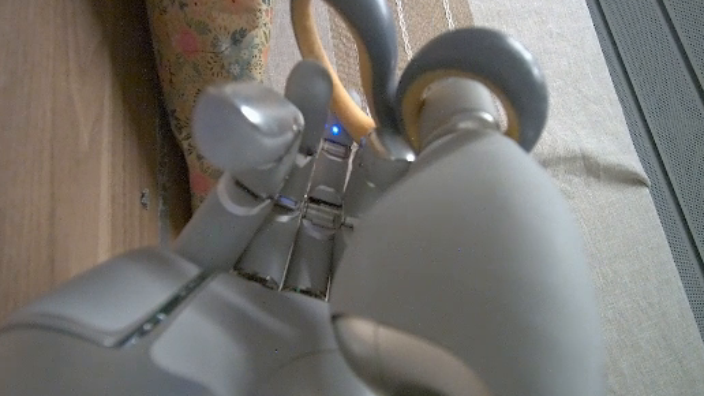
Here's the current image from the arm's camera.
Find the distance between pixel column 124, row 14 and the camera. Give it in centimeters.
28.8
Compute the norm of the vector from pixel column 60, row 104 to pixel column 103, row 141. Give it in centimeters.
3.7
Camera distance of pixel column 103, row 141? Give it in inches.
9.1
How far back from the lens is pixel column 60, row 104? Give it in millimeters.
197
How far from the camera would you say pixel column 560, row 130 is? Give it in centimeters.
63.8
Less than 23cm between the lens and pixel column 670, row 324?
no
